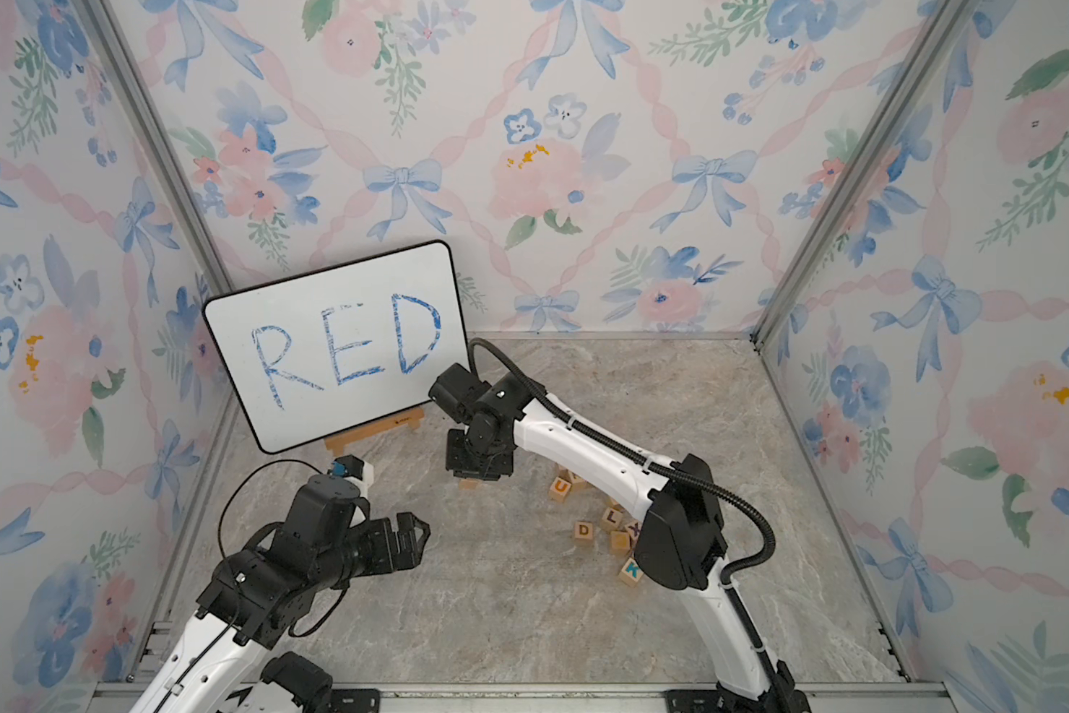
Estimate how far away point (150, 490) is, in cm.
91.0
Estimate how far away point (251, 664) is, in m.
0.48
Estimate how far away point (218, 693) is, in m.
0.47
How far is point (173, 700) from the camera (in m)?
0.44
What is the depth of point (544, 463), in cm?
103.2
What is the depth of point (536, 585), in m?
0.88
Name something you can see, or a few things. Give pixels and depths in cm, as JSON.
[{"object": "wooden letter block D", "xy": [583, 529], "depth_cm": 91.5}, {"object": "wooden letter block U", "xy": [559, 490], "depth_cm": 96.4}]
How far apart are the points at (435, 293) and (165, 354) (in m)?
0.50
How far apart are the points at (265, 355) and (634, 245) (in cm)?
74.4
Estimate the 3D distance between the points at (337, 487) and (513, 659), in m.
0.44
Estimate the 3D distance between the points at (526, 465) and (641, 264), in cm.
48.9
